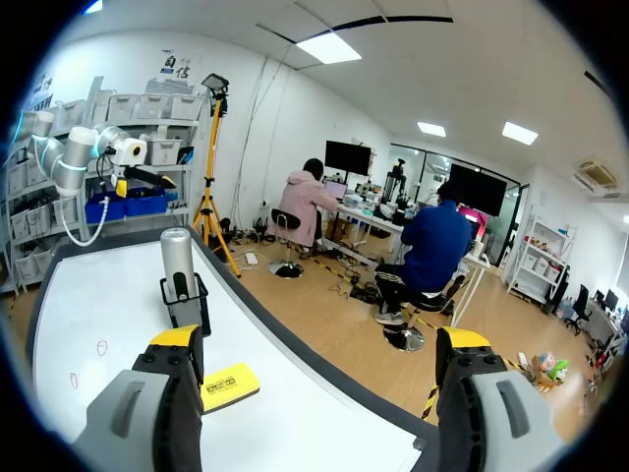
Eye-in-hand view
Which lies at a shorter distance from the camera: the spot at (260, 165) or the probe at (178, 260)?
probe at (178, 260)
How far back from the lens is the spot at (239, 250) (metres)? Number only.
2.363
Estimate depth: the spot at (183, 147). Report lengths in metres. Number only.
1.530
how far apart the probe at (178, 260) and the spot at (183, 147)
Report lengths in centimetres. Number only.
191.8
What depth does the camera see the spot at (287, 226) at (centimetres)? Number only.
179.3
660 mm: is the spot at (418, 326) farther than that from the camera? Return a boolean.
True
